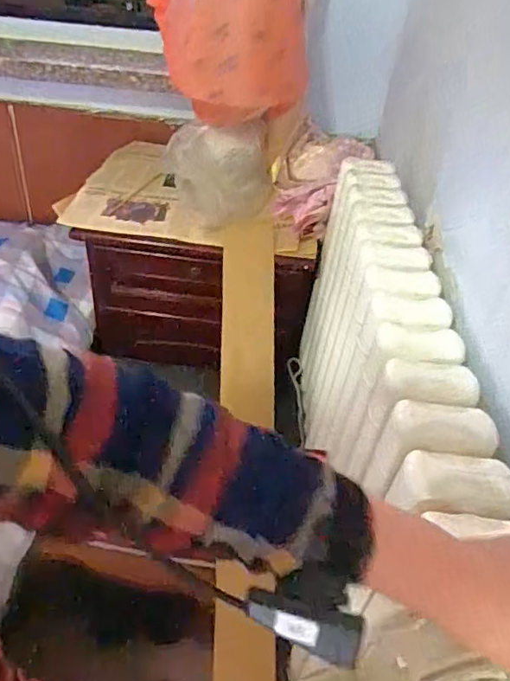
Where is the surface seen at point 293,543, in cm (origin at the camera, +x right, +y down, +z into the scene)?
(2.2, 11.8, 32.4)

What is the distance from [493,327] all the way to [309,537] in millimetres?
448

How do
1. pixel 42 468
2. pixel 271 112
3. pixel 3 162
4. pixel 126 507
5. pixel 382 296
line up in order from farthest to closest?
pixel 3 162 → pixel 271 112 → pixel 382 296 → pixel 126 507 → pixel 42 468

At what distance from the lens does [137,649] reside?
1128 millimetres

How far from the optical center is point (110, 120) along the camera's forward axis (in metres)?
1.463

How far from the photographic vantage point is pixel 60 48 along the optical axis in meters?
1.219

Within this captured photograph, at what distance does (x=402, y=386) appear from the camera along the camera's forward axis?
22.83 inches

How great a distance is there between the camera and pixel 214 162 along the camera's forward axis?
116.7 centimetres

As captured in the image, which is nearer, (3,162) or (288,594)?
(288,594)

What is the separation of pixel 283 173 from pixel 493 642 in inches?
41.47

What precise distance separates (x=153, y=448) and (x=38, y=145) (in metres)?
1.537

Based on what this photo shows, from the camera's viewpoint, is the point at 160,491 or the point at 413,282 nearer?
the point at 160,491

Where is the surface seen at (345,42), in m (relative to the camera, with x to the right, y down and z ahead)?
(0.243, -0.806, 1.453)

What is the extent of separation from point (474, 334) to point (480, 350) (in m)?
0.032

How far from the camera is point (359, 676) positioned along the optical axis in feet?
1.402

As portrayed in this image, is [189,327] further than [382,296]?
Yes

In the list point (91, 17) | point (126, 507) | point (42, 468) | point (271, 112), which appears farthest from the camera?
point (91, 17)

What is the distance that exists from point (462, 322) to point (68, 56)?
3.379ft

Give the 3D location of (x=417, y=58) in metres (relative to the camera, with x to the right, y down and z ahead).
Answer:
(0.430, -0.749, 1.435)

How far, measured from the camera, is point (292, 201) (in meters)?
1.063

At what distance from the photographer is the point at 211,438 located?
316 mm

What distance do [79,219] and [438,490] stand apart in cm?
83.0

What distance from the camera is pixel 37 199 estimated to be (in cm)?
172.2
